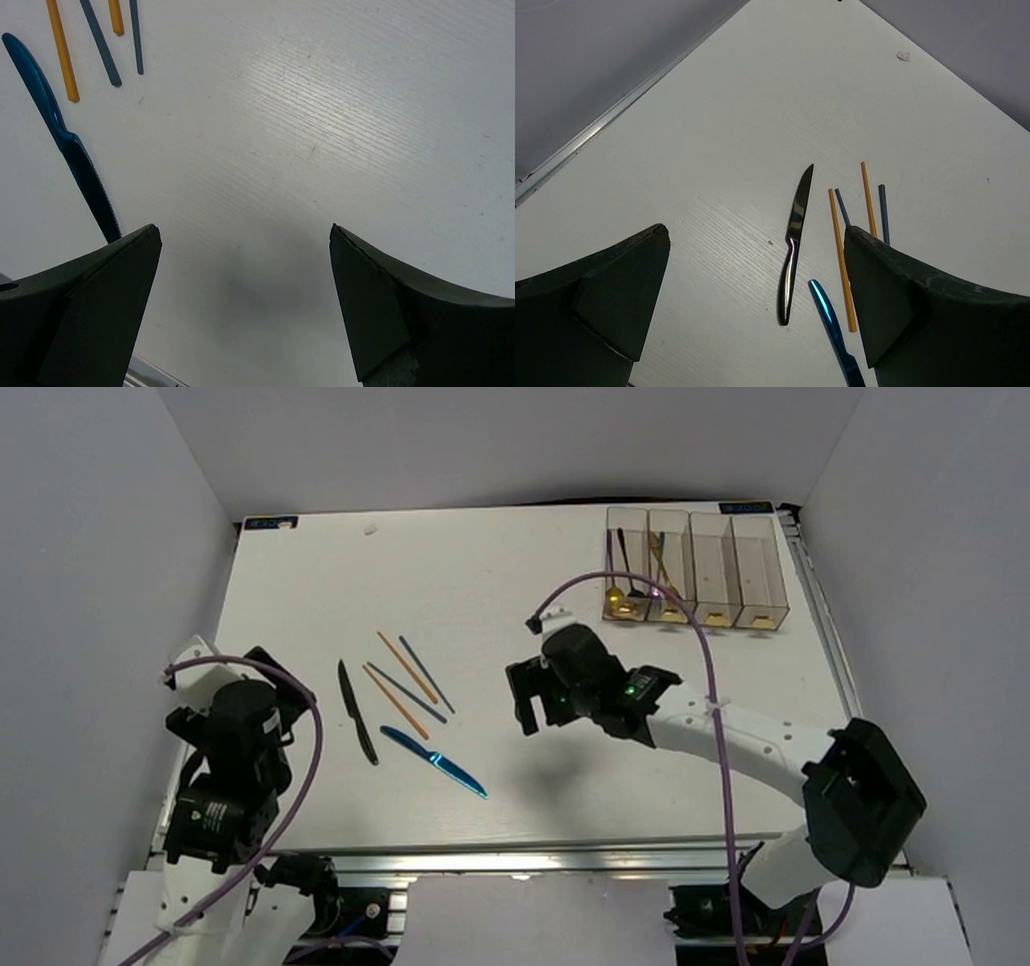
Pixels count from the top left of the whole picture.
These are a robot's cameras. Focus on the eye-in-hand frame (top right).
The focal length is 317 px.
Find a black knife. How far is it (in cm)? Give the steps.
Location: (791, 245)
Edges: (780, 324), (804, 172)
Apparent size = sqrt((804 - 780)^2 + (324 - 172)^2) = 154 px
Real size ≈ 20.1 cm
Depth = focal length * real size / apparent size = 317 * 20.1 / 154 = 41.4 cm
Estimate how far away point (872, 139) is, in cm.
49.6
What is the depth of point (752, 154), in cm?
43.5
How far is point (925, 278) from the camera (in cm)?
8.3
